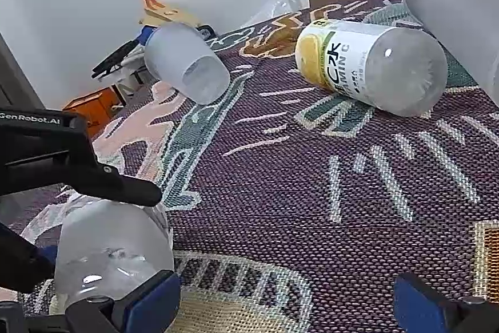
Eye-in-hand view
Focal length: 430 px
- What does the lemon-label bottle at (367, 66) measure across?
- approximately 0.057 m
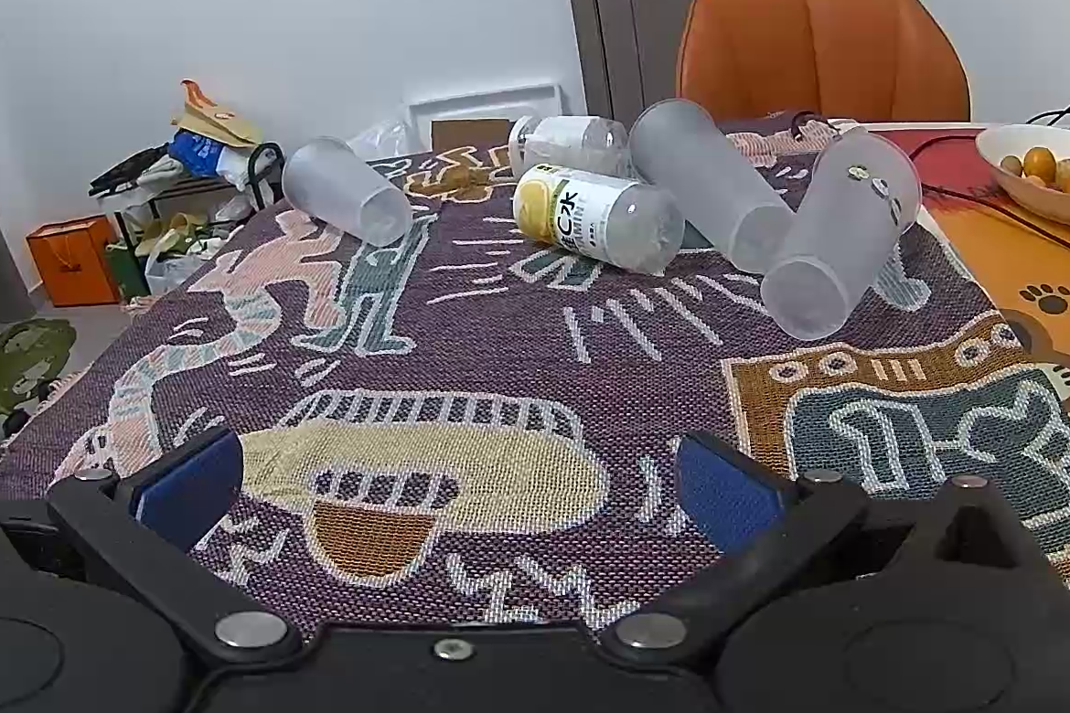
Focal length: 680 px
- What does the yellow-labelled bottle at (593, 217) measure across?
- approximately 0.060 m
